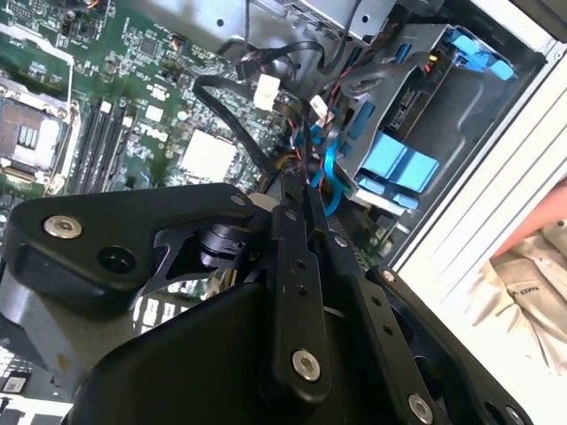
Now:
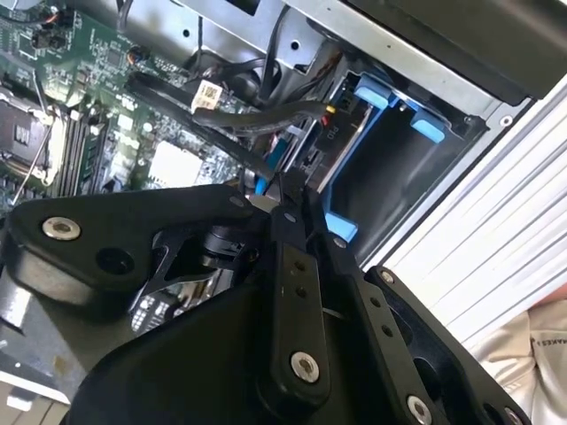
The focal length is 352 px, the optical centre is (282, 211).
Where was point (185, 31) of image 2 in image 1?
[219, 21]
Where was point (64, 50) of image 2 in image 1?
[91, 39]
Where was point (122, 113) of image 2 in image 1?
[152, 104]
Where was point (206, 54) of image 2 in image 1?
[236, 43]
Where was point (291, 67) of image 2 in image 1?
[360, 38]
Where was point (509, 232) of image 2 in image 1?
[483, 186]
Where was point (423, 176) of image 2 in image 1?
[477, 116]
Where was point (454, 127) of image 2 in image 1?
[512, 68]
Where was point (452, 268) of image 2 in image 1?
[442, 225]
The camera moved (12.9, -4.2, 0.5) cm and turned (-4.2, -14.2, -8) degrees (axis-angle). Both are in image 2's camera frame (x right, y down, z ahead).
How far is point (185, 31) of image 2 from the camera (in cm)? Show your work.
Match in image 1: (219, 21)
Lens distortion: small
With the camera's turn undone = (219, 21) rotated by (4.2, 14.2, 8) degrees = (336, -14)
Shift in x = 336 - 185 = 151 px
Pixels from centre = 336 - 282 = 54 px
Depth = (focal length * move right - pixels from centre * move ahead) / shift = (352 * 12.9 - 54 * 0.5) / 151 = (4540.8 - 27) / 151 = 4513.8 / 151 = 29.9 cm
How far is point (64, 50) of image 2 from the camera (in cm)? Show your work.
Match in image 1: (91, 39)
Lens distortion: small
With the camera's turn undone = (91, 39) rotated by (4.2, 14.2, 8) degrees = (212, 5)
Shift in x = 212 - 64 = 148 px
Pixels from centre = 212 - 282 = -70 px
Depth = (focal length * move right - pixels from centre * move ahead) / shift = (352 * 12.9 - (-70) * 0.5) / 148 = (4540.8 - (-35)) / 148 = 4575.8 / 148 = 30.9 cm
